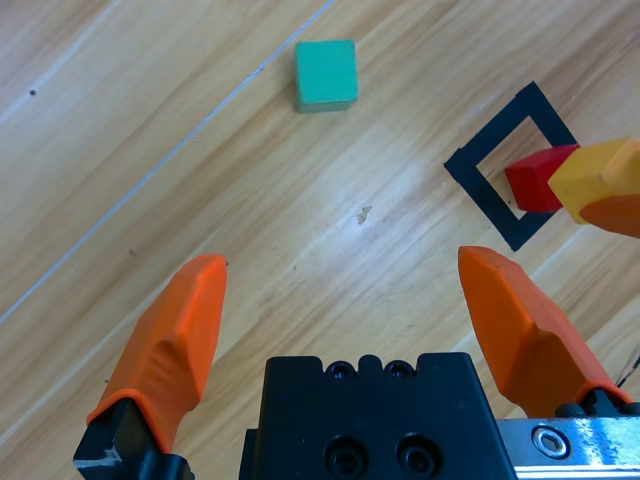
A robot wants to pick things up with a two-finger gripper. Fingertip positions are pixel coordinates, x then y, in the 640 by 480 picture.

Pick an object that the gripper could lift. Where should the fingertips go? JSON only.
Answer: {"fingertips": [[279, 86], [362, 80]]}

